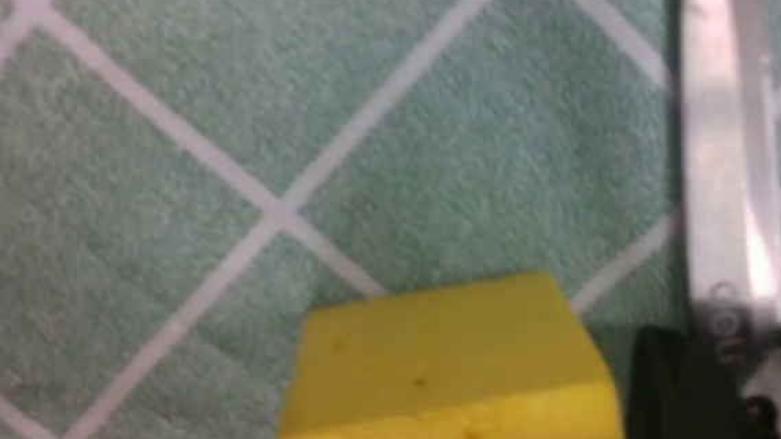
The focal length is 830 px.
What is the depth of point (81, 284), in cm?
11.4
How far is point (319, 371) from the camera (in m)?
0.088
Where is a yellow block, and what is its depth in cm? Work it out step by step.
Location: (453, 412)
Edge pixels: (286, 408), (616, 408)
Apparent size = 616 - 286 = 330 px
Physical size ≈ 3.1 cm
Depth = focal length × physical size / apparent size = 830 × 3.1 / 330 = 7.8 cm
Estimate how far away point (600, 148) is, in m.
0.107
